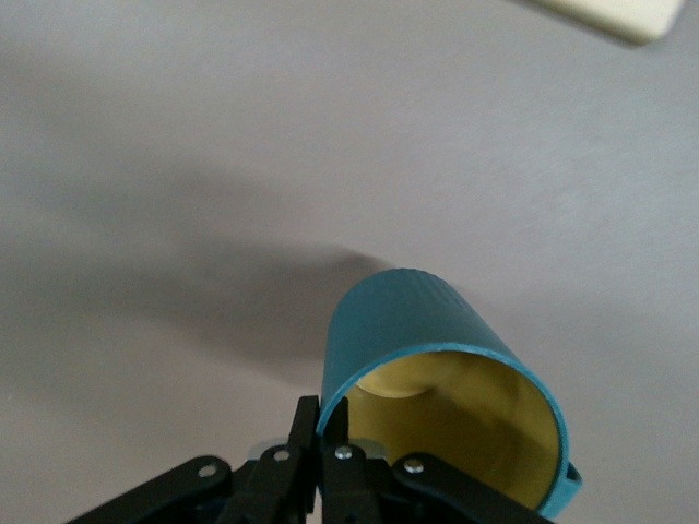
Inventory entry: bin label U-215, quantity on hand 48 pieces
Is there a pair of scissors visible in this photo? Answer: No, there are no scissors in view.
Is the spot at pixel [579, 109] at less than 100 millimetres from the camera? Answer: no
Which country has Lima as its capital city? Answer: Lima is the capital of Peru.
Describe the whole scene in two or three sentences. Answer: A blue-teal cup with a yellow interior sits at the black jaws of a gripper, its open end facing the camera. Behind it is a plain greyish surface with a soft shadow stretching to the left. Part of a pale, cream-coloured object with a rounded corner shows at the top right.
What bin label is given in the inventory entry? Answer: U-215
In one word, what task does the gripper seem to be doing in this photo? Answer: Grasping
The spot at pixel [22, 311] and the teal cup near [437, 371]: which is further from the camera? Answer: the spot at pixel [22, 311]
